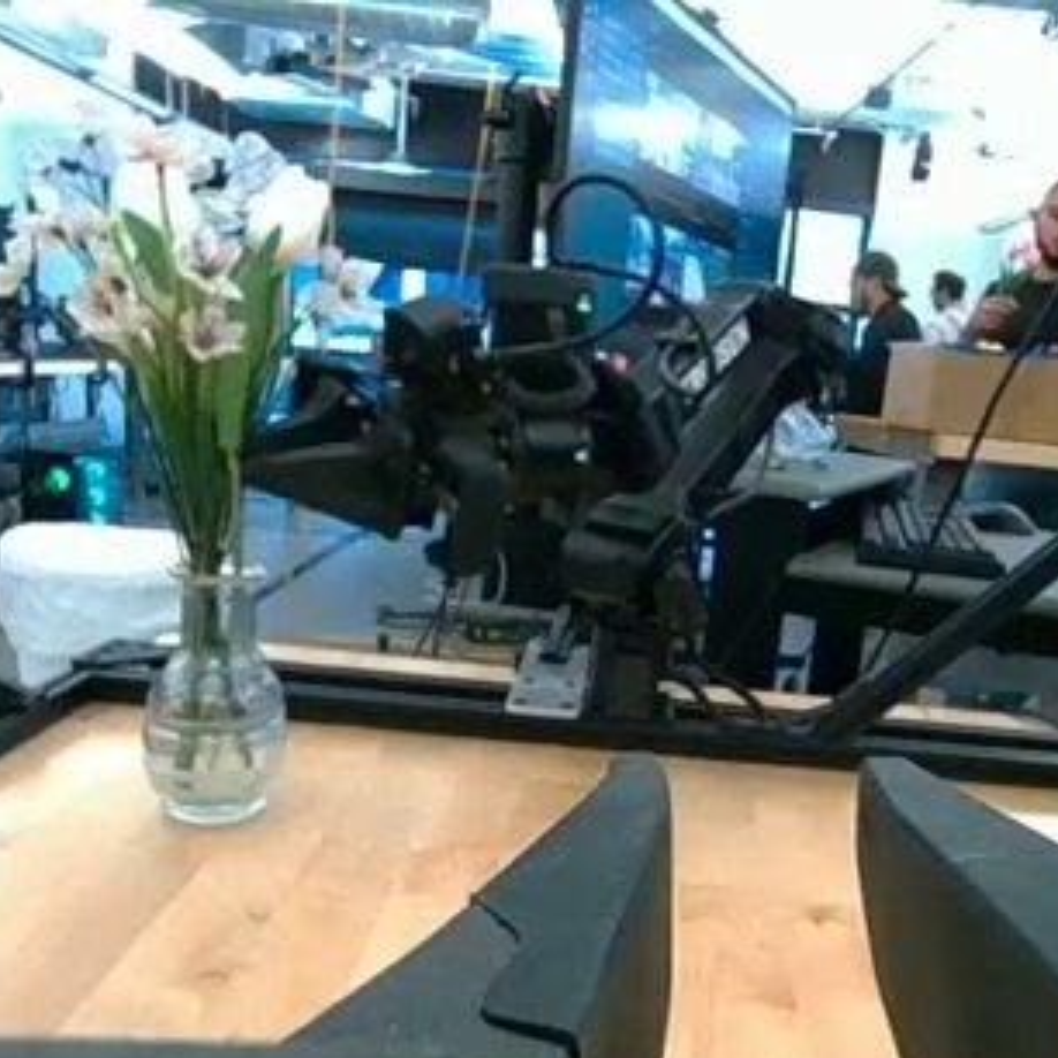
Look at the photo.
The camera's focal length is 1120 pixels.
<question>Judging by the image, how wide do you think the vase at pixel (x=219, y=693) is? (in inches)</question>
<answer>2.6 inches</answer>
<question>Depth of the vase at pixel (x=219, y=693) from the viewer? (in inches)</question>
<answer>22.7 inches</answer>
